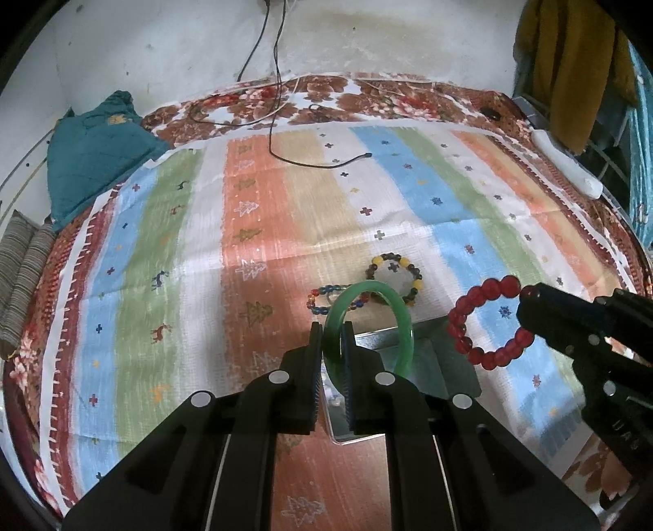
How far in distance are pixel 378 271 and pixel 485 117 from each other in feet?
3.01

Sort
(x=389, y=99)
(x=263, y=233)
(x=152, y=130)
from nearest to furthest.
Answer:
(x=263, y=233)
(x=152, y=130)
(x=389, y=99)

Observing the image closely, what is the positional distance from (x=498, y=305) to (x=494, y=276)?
0.05 meters

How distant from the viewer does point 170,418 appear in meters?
0.05

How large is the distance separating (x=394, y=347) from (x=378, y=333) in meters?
0.04

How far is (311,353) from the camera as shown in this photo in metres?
0.09

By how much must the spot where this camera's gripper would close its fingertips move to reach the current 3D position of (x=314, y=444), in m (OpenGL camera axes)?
(-0.016, -0.136, -0.072)

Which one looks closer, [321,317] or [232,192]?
[321,317]

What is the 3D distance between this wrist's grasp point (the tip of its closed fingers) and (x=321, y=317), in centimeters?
16.0

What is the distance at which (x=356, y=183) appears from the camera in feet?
1.43

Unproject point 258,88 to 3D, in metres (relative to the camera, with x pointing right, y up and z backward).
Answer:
(-0.252, 0.635, -0.687)

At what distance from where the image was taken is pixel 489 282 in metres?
0.12

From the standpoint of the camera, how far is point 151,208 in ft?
1.29

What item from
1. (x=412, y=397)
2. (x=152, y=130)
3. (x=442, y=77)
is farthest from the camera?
(x=442, y=77)

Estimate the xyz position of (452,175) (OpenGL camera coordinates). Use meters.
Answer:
(0.270, 0.207, -0.481)

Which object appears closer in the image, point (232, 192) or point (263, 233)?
point (263, 233)

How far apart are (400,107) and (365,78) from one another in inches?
7.76

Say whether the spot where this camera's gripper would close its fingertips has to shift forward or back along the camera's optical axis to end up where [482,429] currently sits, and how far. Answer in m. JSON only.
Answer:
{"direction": "back", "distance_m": 0.080}

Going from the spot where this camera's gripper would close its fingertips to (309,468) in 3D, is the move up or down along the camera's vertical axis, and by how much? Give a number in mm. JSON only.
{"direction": "down", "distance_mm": 157}

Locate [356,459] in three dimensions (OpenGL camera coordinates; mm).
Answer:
(25, -186, -194)

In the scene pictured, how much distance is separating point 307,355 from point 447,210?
1.321 ft

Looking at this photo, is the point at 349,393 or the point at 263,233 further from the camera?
the point at 263,233

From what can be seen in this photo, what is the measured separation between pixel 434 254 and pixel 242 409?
33.9cm

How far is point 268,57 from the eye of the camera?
630 mm

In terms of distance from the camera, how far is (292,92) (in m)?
0.68

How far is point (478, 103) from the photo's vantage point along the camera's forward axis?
2.483ft

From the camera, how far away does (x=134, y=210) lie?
1.283 ft
